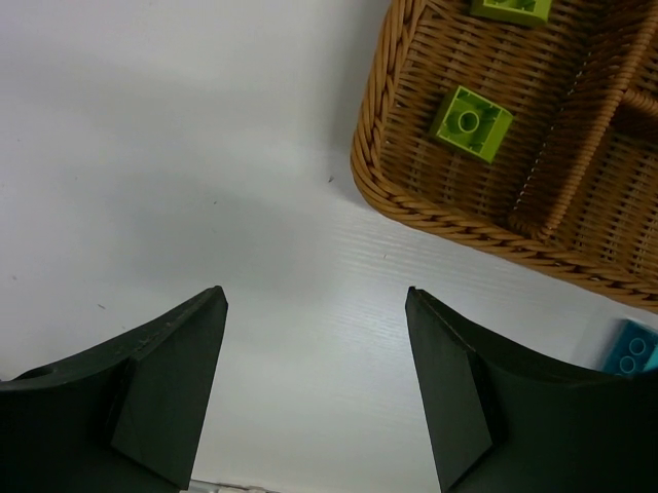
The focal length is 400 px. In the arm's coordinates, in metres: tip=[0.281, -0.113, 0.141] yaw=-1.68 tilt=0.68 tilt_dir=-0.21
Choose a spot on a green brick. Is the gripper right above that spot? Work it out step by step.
Green brick: pixel (469, 122)
Where the gripper would land: (305, 234)
Error right in the picture ≈ 0.102 m
Error up in the picture ≈ 0.074 m
Picture right, in the arm's axes = (cos(yaw), sin(yaw)) = (cos(-1.68), sin(-1.68)) = (-0.109, -0.994)
Picture up, in the arm's axes = (-sin(yaw), cos(yaw)) = (0.994, -0.109)
Move = error right × picture right + error up × picture up = 0.102 × (-0.109, -0.994) + 0.074 × (0.994, -0.109) = (0.062, -0.109) m
Goal = tip + move = (0.281, -0.113) + (0.062, -0.109) = (0.343, -0.222) m
Length of the move = √(0.062² + (-0.109)²) = 0.125 m
Lined up (within 0.02 m)? 0.125 ≥ 0.02, so no
